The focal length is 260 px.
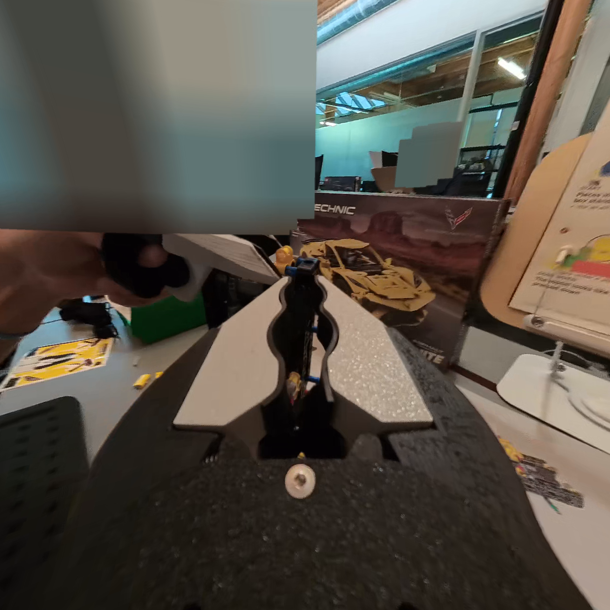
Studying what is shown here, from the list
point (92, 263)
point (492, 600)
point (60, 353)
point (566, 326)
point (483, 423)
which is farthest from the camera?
point (60, 353)

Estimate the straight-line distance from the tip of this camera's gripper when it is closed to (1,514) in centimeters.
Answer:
33.6

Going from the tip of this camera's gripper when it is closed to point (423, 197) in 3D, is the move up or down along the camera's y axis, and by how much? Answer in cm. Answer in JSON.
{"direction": "up", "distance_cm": 13.9}

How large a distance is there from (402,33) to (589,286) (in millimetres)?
4709

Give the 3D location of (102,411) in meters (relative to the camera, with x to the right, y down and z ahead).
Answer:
(-0.277, 0.146, 0.350)

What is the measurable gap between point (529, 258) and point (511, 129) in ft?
3.945

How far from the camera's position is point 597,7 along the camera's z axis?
2.176 metres

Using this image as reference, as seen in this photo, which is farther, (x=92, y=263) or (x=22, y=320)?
(x=22, y=320)

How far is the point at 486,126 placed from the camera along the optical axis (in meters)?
3.244

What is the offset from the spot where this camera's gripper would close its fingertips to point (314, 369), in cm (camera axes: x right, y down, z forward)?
(1.6, 12.0, 26.5)

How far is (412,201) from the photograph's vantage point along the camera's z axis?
376mm

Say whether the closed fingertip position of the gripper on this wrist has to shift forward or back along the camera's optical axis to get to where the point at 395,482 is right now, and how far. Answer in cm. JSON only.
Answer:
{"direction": "back", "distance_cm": 10.3}

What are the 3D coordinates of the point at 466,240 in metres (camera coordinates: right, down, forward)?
(0.214, -0.086, 0.339)

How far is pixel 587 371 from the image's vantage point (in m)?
0.414

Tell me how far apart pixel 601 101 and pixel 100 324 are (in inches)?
158.79

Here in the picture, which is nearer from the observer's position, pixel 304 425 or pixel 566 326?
pixel 304 425

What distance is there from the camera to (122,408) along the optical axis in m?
0.357

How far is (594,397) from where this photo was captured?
356 millimetres

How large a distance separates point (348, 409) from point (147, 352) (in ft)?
1.666

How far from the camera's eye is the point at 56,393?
0.382 metres

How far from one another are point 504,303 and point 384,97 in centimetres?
484.9

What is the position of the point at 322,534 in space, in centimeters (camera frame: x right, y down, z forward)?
(0.3, 3.8, 4.3)

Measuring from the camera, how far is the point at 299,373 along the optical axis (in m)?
0.174

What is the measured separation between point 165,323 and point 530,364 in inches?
25.93

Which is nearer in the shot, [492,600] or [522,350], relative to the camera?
[492,600]

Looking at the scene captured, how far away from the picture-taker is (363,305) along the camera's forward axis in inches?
19.30

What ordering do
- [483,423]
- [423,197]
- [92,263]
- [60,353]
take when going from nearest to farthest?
[483,423] < [92,263] < [423,197] < [60,353]
